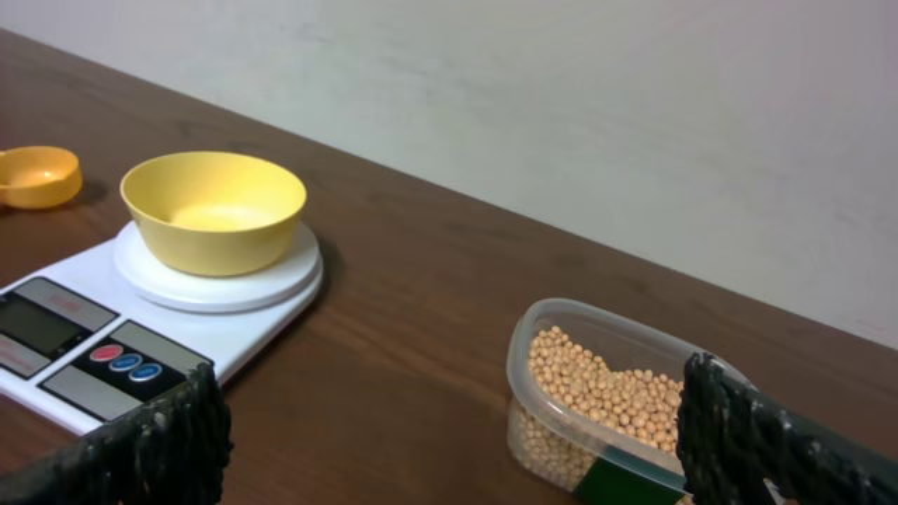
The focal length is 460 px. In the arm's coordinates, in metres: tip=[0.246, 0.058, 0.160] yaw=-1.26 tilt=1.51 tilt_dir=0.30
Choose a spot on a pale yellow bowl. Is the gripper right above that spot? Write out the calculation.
Pale yellow bowl: at (216, 202)
Spot straight below the gripper: below the picture
Gap right in the picture ≈ -0.163 m
Gap up in the picture ≈ 0.264 m
Picture right, in the arm's axes = (cos(yaw), sin(yaw)) = (cos(-1.26), sin(-1.26)) = (0.306, -0.952)
Picture up, in the arm's axes = (-sin(yaw), cos(yaw)) = (0.952, 0.306)
Move = gap right × picture right + gap up × picture up = -0.163 × (0.306, -0.952) + 0.264 × (0.952, 0.306) = (0.201, 0.236) m
Target = tip + move = (0.246, 0.058) + (0.201, 0.236) = (0.447, 0.294) m
Distance to move = √(0.201² + 0.236²) = 0.310 m
Lined up (within 0.02 m)? 0.310 ≥ 0.02, so no
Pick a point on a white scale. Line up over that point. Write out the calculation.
White scale: at (114, 321)
Spot straight below the gripper: below the picture
Gap right in the picture ≈ -0.181 m
Gap up in the picture ≈ 0.157 m
Picture right, in the arm's axes = (cos(yaw), sin(yaw)) = (cos(-1.26), sin(-1.26)) = (0.306, -0.952)
Picture up, in the arm's axes = (-sin(yaw), cos(yaw)) = (0.952, 0.306)
Move = gap right × picture right + gap up × picture up = -0.181 × (0.306, -0.952) + 0.157 × (0.952, 0.306) = (0.094, 0.220) m
Target = tip + move = (0.246, 0.058) + (0.094, 0.220) = (0.340, 0.278) m
Distance to move = √(0.094² + 0.220²) = 0.239 m
Lined up before moving (within 0.02 m)? 0.239 ≥ 0.02, so no
